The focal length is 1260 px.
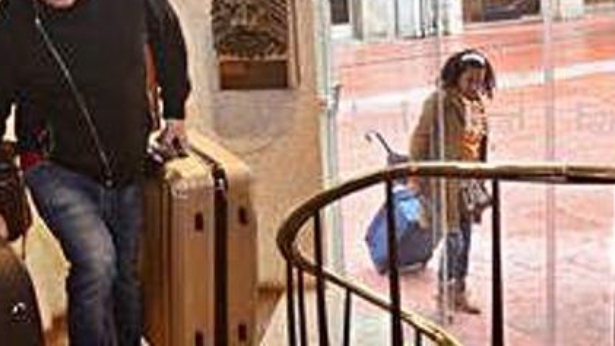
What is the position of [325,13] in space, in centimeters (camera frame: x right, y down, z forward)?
(8, -76, 611)

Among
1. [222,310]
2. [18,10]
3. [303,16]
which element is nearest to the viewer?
[18,10]

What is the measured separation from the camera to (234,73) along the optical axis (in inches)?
234

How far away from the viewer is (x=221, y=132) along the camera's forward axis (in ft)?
19.8

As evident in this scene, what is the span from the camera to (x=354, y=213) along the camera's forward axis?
22.1 ft

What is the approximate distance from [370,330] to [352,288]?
2.35 meters

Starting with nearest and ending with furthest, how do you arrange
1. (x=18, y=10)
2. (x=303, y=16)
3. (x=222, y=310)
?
1. (x=18, y=10)
2. (x=222, y=310)
3. (x=303, y=16)

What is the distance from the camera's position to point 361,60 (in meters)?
6.53

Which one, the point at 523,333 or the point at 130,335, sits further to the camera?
the point at 523,333

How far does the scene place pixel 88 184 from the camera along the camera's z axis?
9.83ft

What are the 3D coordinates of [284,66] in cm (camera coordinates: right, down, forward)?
(-11, -50, 590)

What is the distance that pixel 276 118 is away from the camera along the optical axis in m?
6.00

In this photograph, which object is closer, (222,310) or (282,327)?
(222,310)

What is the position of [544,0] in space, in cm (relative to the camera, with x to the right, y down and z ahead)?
(115, -84, 634)

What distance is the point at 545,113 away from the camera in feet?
21.5

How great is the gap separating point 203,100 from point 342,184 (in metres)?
2.60

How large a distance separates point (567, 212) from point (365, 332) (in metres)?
1.43

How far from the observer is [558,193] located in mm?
7059

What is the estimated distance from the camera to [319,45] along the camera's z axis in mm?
6039

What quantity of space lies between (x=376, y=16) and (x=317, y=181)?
968 mm

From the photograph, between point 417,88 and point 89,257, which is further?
point 417,88

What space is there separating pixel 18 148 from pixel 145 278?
542mm

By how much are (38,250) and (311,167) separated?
1439mm
